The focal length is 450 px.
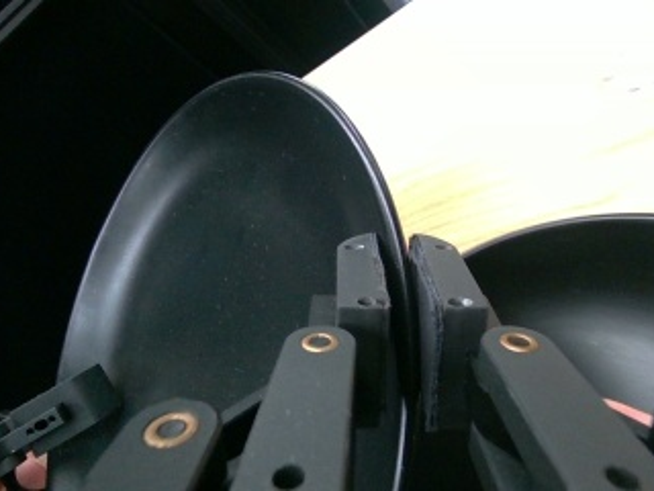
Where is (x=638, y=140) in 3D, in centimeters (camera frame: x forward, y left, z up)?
(19.7, -14.6, 4.9)

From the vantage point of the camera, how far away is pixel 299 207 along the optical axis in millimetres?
169

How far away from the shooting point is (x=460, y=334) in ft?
0.240

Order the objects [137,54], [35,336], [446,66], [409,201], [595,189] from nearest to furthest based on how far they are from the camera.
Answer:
[595,189], [409,201], [446,66], [35,336], [137,54]

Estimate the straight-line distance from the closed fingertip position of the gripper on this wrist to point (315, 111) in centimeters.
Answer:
6.8

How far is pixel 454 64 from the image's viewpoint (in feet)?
1.156

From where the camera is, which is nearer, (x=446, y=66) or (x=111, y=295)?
(x=111, y=295)

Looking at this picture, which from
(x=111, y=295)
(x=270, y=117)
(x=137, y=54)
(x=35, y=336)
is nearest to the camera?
(x=270, y=117)

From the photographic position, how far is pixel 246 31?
1.411 m

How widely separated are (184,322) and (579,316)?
0.532 feet

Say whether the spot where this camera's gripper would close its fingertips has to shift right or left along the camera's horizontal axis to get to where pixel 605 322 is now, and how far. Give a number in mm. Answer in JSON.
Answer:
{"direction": "right", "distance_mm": 82}

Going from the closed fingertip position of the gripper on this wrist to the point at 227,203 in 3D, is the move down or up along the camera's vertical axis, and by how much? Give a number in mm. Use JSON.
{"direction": "up", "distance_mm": 25}

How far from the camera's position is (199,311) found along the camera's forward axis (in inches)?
7.77

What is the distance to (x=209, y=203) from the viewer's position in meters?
0.210

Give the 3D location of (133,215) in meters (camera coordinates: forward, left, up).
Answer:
(0.235, 0.099, 0.015)

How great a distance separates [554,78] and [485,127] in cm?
4.9

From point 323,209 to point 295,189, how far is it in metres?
0.020

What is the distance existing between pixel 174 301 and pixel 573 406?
0.613ft

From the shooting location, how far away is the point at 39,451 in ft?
0.654

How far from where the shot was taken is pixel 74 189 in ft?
3.724

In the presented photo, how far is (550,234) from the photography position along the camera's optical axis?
161mm

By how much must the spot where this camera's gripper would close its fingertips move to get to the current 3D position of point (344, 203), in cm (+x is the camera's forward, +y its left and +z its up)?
(2.9, 1.1, 2.0)

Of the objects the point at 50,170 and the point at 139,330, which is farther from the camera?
the point at 50,170

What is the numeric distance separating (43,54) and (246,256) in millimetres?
1230

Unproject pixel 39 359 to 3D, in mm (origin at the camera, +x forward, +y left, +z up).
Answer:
(1070, 664, -264)

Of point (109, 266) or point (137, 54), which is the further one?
point (137, 54)

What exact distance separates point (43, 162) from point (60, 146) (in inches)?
2.23
